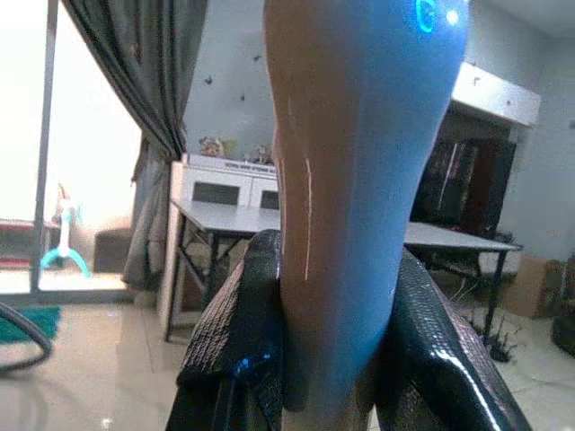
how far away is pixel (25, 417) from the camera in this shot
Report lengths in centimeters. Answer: 101.2 centimetres
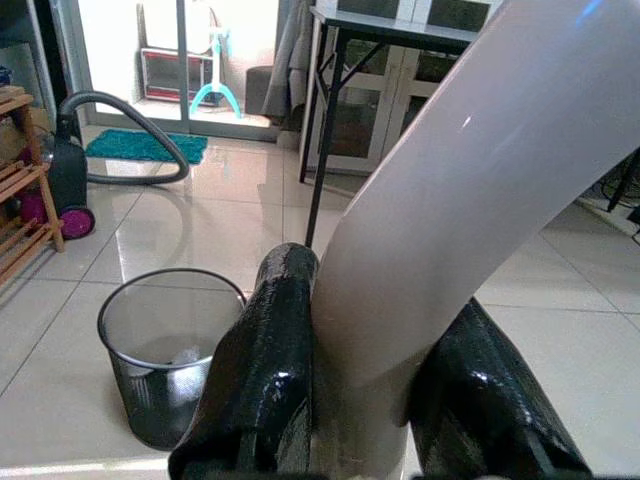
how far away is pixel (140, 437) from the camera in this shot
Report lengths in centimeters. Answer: 69.4 centimetres
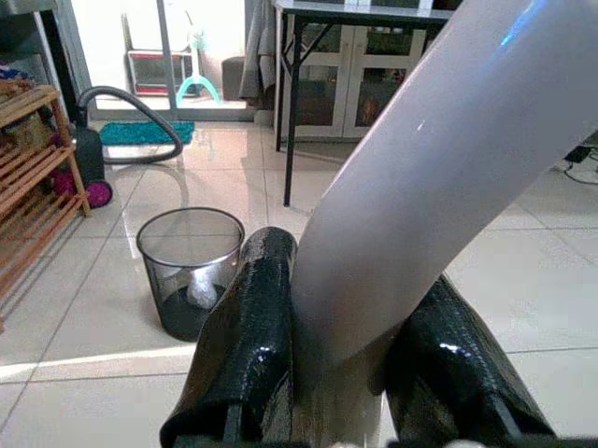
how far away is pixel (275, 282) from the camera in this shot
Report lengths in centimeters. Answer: 6.2 centimetres
